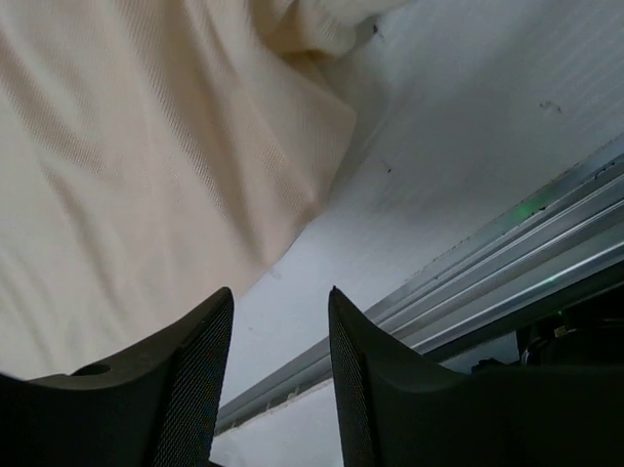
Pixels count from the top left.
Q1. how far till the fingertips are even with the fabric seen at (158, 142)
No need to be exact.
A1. About 6 centimetres.

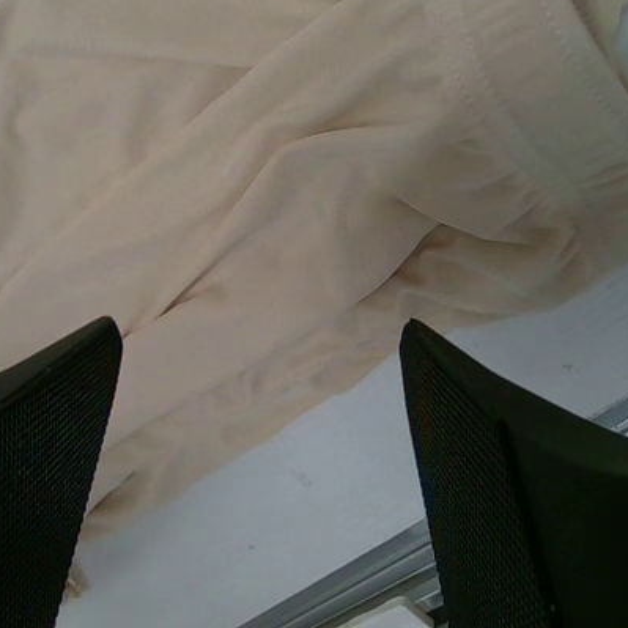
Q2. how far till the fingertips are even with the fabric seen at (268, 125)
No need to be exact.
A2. About 11 centimetres.

